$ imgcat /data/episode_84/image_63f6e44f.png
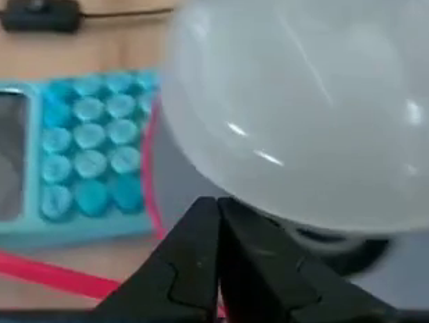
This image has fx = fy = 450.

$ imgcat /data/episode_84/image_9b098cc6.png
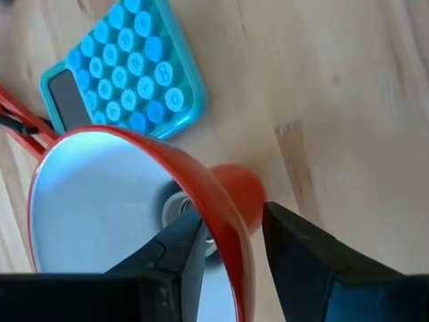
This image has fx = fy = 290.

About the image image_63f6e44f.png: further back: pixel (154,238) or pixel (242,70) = pixel (154,238)
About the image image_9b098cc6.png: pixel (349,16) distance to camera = 19.2 cm
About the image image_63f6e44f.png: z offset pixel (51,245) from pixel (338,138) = 13.5 cm
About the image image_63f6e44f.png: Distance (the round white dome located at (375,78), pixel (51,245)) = 19.8 cm
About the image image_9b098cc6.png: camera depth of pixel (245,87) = 22.2 cm
